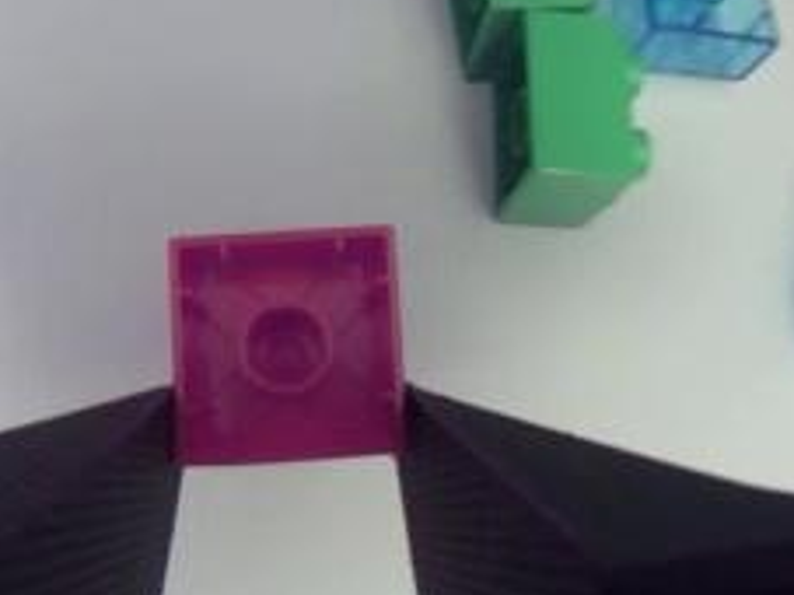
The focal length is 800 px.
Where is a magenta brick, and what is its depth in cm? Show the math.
Position in the image: (288, 348)
Edge pixels: (278, 233), (290, 460)
Apparent size = √((290 − 278)² + (460 − 233)²) = 227 px
Actual size ≈ 3.1 cm
Depth = focal length × actual size / apparent size = 800 × 3.1 / 227 = 10.9 cm
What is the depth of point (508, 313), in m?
0.151
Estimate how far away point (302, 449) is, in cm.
10.1
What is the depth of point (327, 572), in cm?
13.6
